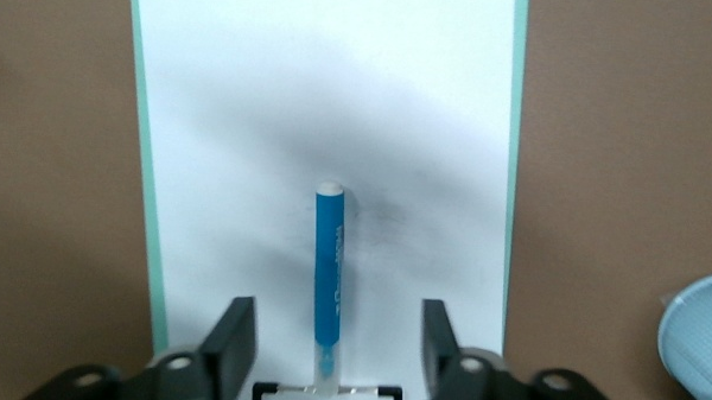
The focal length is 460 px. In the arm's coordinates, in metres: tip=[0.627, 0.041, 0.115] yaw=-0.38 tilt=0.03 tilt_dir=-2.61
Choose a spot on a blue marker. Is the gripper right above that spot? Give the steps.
Blue marker: at (330, 198)
Where the gripper would land: (356, 228)
Offset right in the image ≈ -0.013 m
Offset up in the image ≈ 0.022 m
Image right, in the arm's axes = (cos(yaw), sin(yaw)) = (cos(-0.38), sin(-0.38)) = (0.929, -0.371)
Image up, in the arm's axes = (-sin(yaw), cos(yaw)) = (0.371, 0.929)
Move = offset right × image right + offset up × image up = -0.013 × (0.929, -0.371) + 0.022 × (0.371, 0.929) = (-0.004, 0.025) m
Goal = tip + move = (0.627, 0.041) + (-0.004, 0.025) = (0.623, 0.066) m
Length of the move = √((-0.004)² + 0.025²) = 0.025 m
Lined up (within 0.02 m)? 0.025 ≥ 0.02, so no
